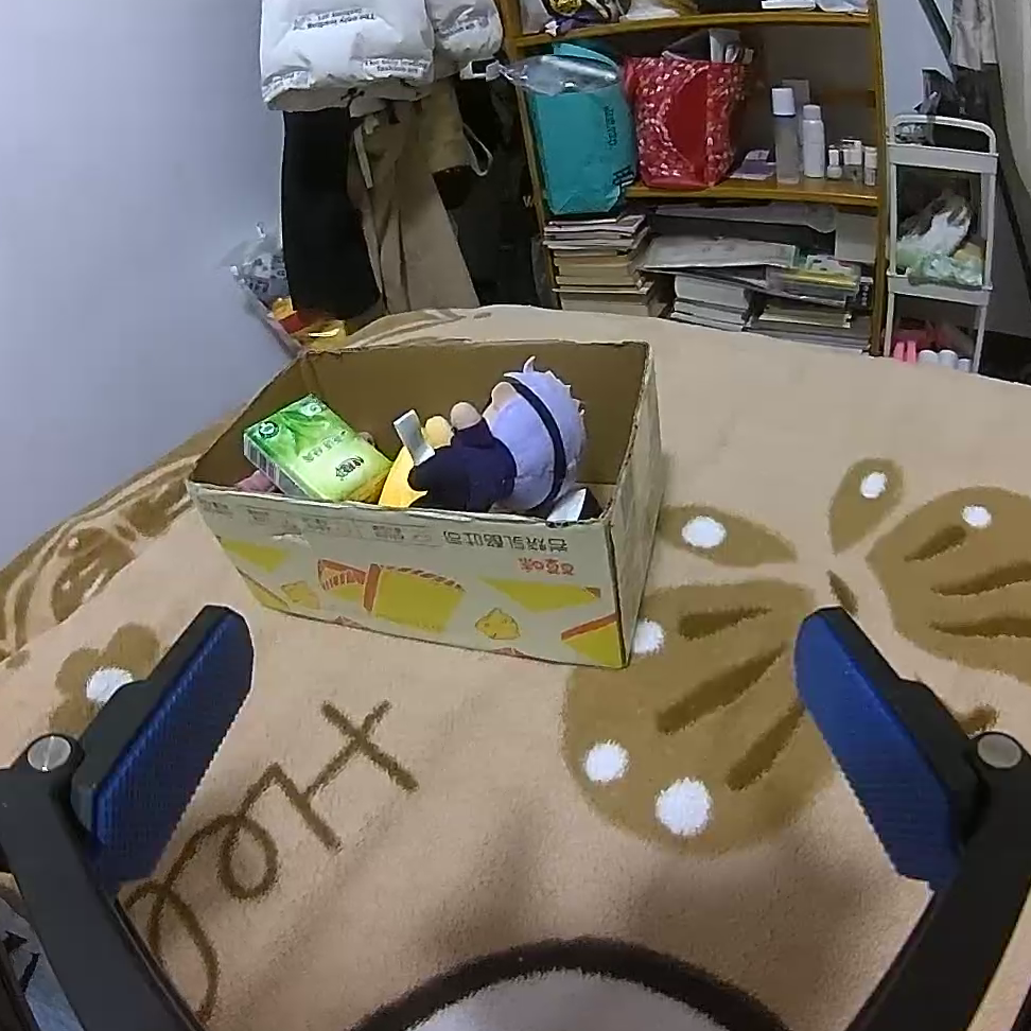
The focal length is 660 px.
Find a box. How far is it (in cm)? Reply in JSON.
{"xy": [517, 584], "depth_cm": 29.6}
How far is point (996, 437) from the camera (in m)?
0.408
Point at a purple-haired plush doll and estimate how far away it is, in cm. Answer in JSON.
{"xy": [511, 455], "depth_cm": 30.2}
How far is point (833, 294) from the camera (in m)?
1.115
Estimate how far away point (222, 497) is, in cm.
32.4
